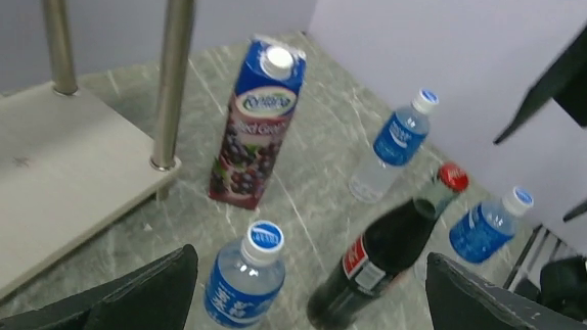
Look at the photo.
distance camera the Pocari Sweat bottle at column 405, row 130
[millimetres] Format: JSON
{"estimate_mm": 571}
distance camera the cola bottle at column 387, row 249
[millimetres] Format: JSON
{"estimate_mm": 377}
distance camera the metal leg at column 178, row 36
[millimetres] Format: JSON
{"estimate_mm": 359}
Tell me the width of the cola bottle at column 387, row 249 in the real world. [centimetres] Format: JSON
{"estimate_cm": 5.5}
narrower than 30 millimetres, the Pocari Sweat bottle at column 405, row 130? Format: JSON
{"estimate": false}
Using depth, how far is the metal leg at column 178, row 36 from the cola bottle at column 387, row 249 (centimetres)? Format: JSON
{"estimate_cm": 27.3}
